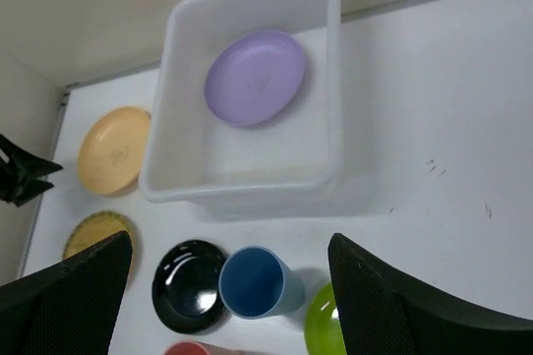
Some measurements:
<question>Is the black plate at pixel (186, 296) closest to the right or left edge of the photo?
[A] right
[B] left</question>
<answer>B</answer>
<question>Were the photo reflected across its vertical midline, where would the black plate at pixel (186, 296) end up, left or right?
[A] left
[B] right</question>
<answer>B</answer>
